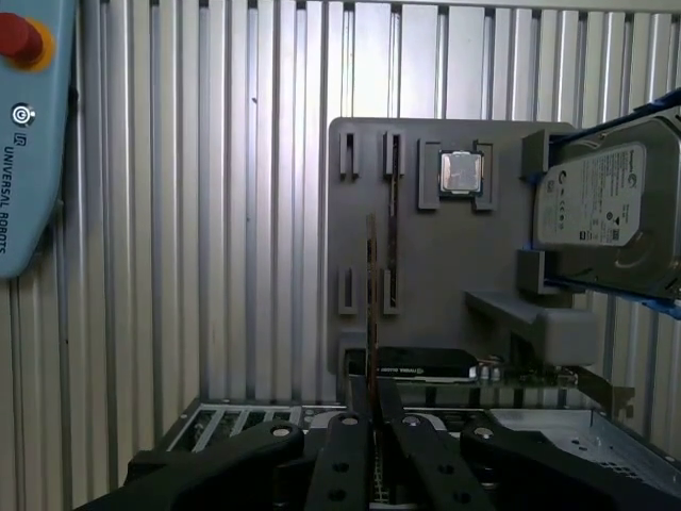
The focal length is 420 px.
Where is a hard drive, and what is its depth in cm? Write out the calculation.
Position in the image: (607, 201)
Edges: (607, 131), (607, 286)
Apparent span = 286 - 131 = 155 px
Physical span ~ 9.7 cm
Distance from the camera = focal length * physical span / apparent span = 420 * 9.7 / 155 = 26.3 cm
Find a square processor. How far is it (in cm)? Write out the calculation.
Position in the image: (460, 176)
Edges: (460, 151), (460, 197)
Apparent span = 197 - 151 = 46 px
Physical span ~ 3.6 cm
Distance from the camera = focal length * physical span / apparent span = 420 * 3.6 / 46 = 32.9 cm
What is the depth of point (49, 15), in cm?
29.7
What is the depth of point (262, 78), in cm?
34.3
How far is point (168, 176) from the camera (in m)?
0.345
